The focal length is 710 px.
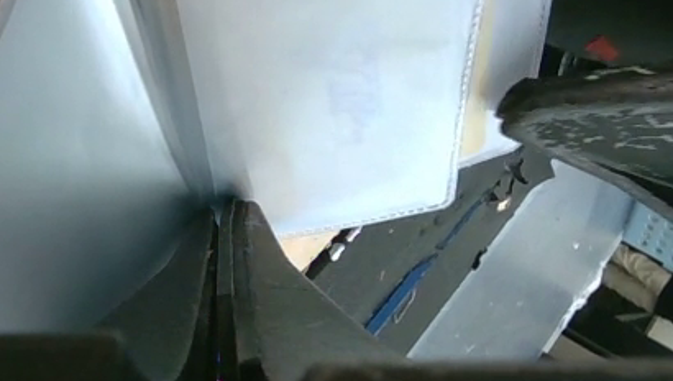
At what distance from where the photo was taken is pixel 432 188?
0.508 feet

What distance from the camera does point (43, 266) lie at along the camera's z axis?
106mm

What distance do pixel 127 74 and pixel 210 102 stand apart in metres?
0.02

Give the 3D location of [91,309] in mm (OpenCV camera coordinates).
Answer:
(-41, 20, 117)

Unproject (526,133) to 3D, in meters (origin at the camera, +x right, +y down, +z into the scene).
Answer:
(0.037, -0.011, 0.146)

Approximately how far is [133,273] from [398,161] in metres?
0.06

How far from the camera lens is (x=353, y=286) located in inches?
9.55

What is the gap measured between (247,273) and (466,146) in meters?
0.06

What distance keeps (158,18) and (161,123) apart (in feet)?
0.07

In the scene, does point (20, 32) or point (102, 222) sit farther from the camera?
point (102, 222)

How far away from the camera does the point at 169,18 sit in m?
0.10

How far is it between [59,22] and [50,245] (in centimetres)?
3.5

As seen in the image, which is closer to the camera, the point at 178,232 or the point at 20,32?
the point at 20,32

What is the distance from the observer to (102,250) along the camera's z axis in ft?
0.38

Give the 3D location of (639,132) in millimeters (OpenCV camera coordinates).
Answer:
(56, -11, 143)

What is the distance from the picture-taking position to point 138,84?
109 mm

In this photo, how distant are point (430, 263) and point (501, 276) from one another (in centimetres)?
14.0

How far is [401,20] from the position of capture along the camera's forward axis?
0.12m

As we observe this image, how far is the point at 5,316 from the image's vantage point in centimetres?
10.3

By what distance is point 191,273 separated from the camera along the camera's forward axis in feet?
0.34

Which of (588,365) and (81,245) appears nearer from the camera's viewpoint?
(588,365)

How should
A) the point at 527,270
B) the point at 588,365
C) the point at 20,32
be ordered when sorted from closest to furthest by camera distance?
the point at 588,365
the point at 20,32
the point at 527,270

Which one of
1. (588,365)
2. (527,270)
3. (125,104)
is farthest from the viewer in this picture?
(527,270)
